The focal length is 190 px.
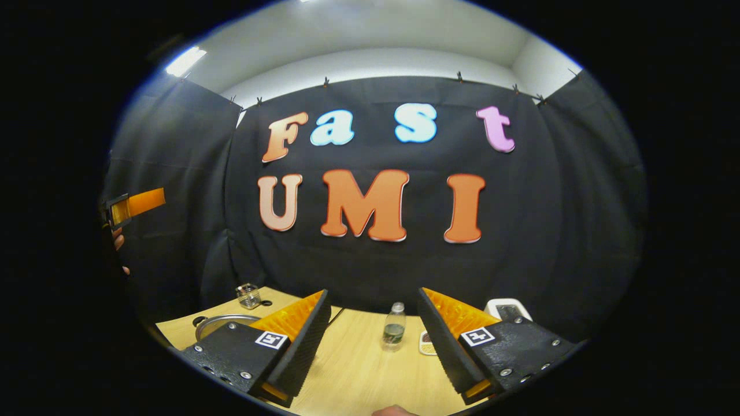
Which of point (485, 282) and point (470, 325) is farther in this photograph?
point (485, 282)

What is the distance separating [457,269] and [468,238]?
14.4 centimetres

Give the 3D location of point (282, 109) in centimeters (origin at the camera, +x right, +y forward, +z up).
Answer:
(-46.6, 75.7, 61.9)

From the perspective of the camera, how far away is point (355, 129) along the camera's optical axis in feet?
2.228

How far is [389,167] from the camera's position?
65.6 centimetres

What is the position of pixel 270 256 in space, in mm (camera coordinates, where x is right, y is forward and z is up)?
(-511, 821, -255)

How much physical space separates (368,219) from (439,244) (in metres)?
0.283

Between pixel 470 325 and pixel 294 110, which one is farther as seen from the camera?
pixel 294 110

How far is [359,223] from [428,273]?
0.343 m

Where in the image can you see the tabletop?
[358,370]

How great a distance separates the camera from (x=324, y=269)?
2.451 feet

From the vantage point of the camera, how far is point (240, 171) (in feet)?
2.762

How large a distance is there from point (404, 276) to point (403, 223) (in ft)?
0.772

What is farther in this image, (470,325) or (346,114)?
(346,114)

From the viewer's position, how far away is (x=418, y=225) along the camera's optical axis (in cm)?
64.8

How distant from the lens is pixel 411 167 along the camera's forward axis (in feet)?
2.094

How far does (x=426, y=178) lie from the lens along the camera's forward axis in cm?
63.0

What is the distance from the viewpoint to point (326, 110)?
70.2cm
